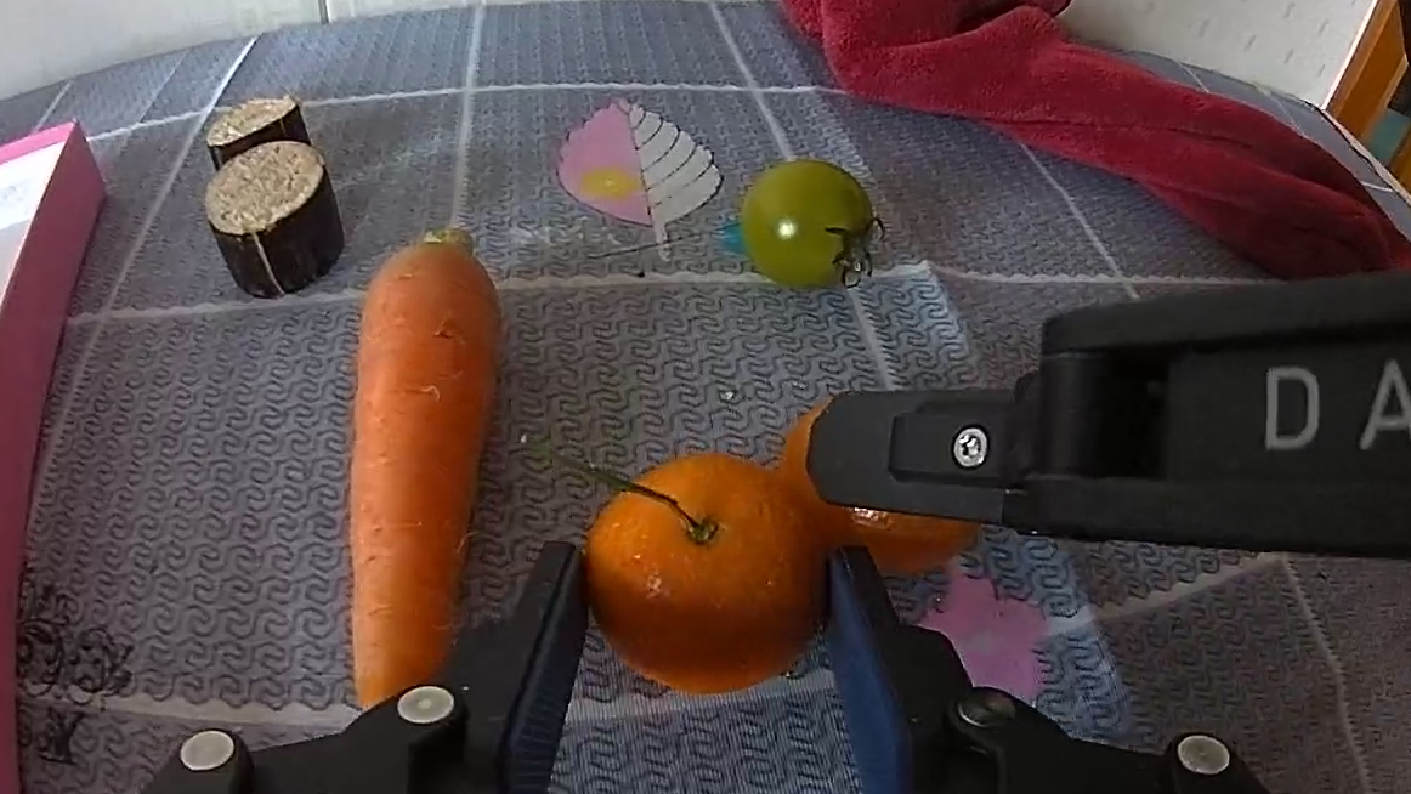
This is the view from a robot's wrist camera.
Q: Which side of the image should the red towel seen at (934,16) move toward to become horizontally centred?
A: Left.
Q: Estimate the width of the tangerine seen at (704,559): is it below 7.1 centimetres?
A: Yes.
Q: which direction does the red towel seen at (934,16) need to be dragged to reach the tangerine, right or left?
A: Left.
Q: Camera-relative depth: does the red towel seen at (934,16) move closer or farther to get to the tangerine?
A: Closer.
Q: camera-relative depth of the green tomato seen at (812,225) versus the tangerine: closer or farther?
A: Farther.
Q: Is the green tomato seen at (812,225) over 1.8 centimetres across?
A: Yes.
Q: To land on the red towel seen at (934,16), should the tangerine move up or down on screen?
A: Up.
